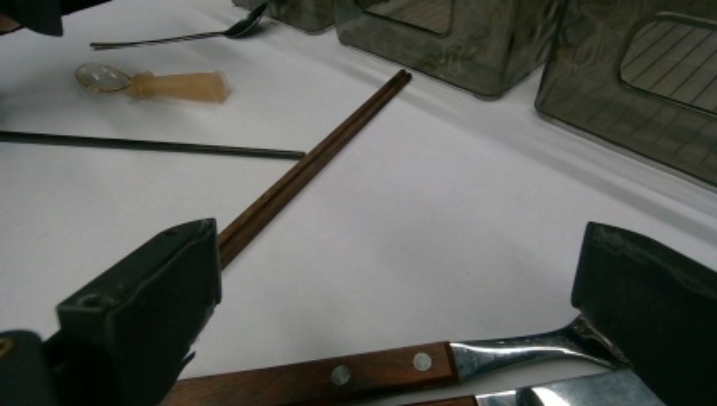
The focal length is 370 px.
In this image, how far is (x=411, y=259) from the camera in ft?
0.512

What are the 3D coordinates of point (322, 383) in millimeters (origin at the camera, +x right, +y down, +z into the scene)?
(-11, 58, 118)

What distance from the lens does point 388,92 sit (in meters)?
0.237

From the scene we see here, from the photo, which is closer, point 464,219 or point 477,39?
point 464,219

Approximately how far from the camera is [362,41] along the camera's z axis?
27.4cm

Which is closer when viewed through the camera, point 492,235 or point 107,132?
point 492,235

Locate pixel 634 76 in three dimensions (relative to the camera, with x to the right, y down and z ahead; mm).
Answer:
(165, -75, 216)

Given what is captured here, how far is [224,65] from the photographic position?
0.986 feet

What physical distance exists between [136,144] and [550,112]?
0.254 m

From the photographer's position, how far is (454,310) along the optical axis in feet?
0.455

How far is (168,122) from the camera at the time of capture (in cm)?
25.3

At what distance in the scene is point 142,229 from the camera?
189mm

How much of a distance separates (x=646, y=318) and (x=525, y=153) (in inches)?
5.32

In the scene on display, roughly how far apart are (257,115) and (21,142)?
0.176 metres

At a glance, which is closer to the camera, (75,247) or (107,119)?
(75,247)

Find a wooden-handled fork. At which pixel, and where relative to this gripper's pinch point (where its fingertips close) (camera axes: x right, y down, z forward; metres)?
(381, 362), offset (-0.001, 0.044, 0.008)

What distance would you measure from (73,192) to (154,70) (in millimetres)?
143

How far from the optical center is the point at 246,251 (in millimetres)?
170
